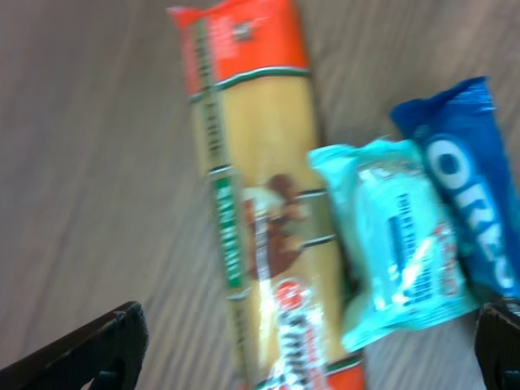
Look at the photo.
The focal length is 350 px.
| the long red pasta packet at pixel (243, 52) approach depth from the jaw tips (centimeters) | 15.8 |
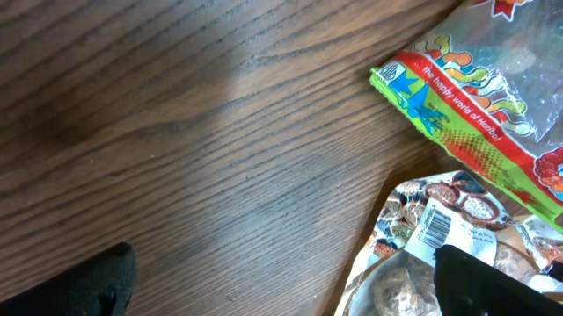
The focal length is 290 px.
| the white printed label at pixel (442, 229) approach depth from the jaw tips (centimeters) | 6.6 |
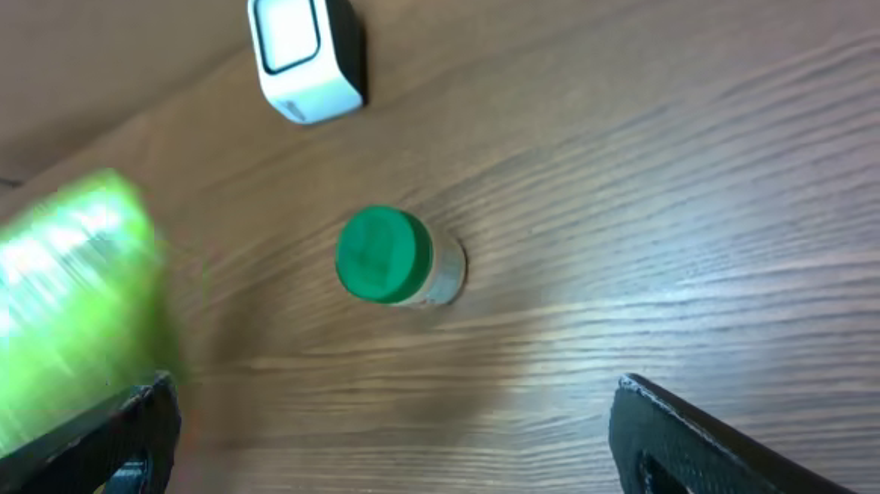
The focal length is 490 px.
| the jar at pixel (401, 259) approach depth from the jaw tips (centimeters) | 20.8 |
